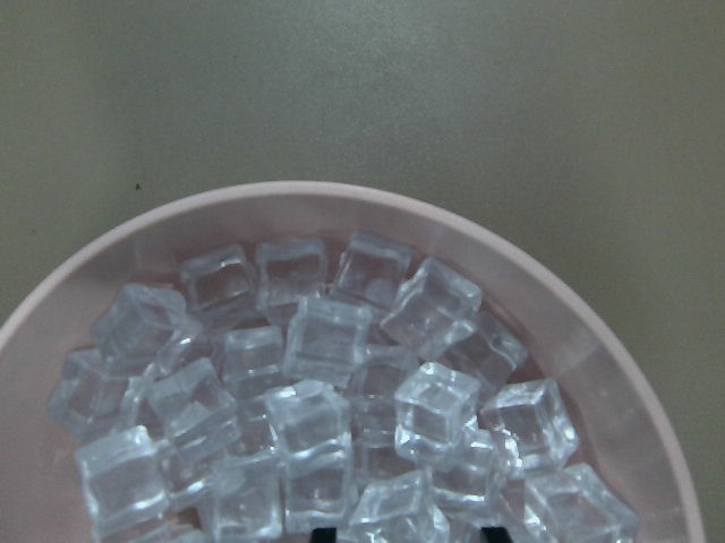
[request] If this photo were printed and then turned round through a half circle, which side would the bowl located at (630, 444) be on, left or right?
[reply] Left.
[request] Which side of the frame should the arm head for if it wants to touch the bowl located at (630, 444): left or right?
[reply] Right.
